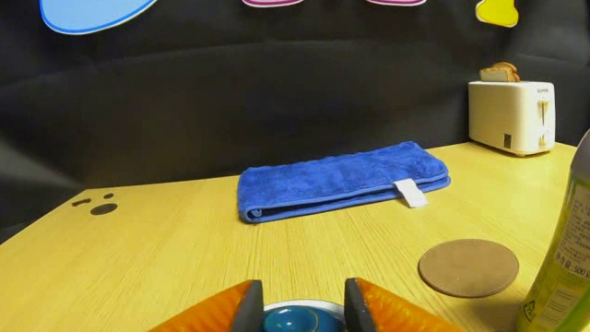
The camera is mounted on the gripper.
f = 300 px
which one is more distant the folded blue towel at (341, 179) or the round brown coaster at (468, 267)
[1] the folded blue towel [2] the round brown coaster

1

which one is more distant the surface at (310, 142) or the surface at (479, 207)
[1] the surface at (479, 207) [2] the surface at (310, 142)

2

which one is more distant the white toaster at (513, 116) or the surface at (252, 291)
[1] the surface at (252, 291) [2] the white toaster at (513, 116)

2

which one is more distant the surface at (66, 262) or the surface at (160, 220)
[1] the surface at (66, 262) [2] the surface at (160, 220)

2

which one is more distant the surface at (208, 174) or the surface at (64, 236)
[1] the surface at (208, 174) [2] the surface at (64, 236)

1

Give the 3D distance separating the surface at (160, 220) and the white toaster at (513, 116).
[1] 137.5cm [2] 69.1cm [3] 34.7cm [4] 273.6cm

2

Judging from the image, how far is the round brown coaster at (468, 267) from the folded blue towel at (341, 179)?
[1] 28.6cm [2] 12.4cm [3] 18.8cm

1

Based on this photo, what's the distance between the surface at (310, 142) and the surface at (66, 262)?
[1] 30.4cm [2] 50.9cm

2

